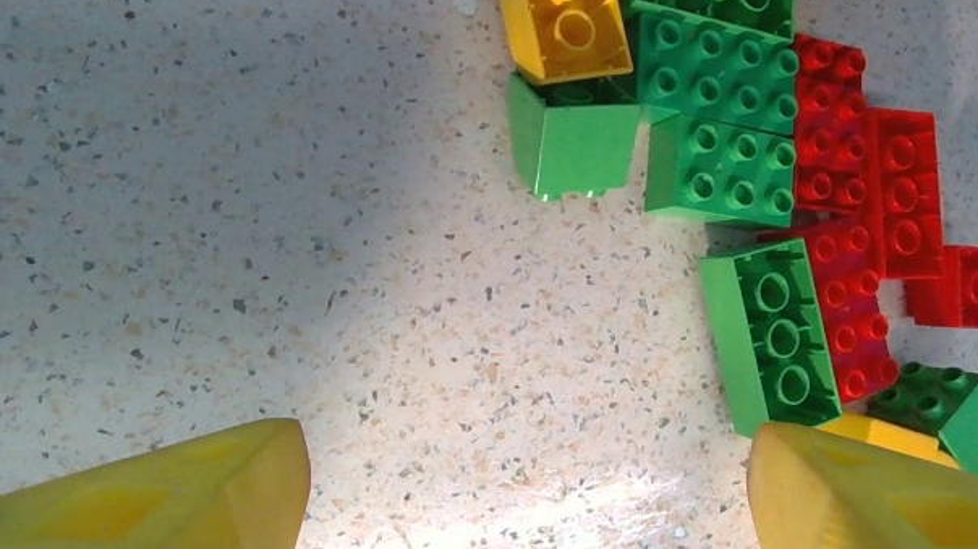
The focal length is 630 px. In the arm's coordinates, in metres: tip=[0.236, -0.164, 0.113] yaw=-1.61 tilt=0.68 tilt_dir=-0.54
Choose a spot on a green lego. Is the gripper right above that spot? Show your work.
Green lego: at (761, 293)
Going straight down, the gripper lands at: (402, 374)
Offset right in the picture ≈ 0.120 m
Offset up in the picture ≈ 0.024 m
Picture right, in the arm's axes = (cos(yaw), sin(yaw)) = (cos(-1.61), sin(-1.61)) = (-0.039, -0.999)
Picture up, in the arm's axes = (-sin(yaw), cos(yaw)) = (0.999, -0.039)
Move = offset right · picture right + offset up · picture up = 0.120 · (-0.039, -0.999) + 0.024 · (0.999, -0.039) = (0.019, -0.121) m
Target = tip + move = (0.236, -0.164) + (0.019, -0.121) = (0.255, -0.285) m
Length of the move = √(0.019² + (-0.121)²) = 0.122 m
Lined up (within 0.02 m)? 0.122 ≥ 0.02, so no
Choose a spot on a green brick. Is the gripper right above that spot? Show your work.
Green brick: at (714, 172)
Going straight down, the gripper lands at: (402, 374)
Offset right in the picture ≈ 0.099 m
Offset up in the picture ≈ 0.064 m
Picture right, in the arm's axes = (cos(yaw), sin(yaw)) = (cos(-1.61), sin(-1.61)) = (-0.039, -0.999)
Picture up, in the arm's axes = (-sin(yaw), cos(yaw)) = (0.999, -0.039)
Move = offset right · picture right + offset up · picture up = 0.099 · (-0.039, -0.999) + 0.064 · (0.999, -0.039) = (0.060, -0.101) m
Target = tip + move = (0.236, -0.164) + (0.060, -0.101) = (0.296, -0.265) m
Length of the move = √(0.060² + (-0.101)²) = 0.117 m
Lined up (within 0.02 m)? 0.117 ≥ 0.02, so no
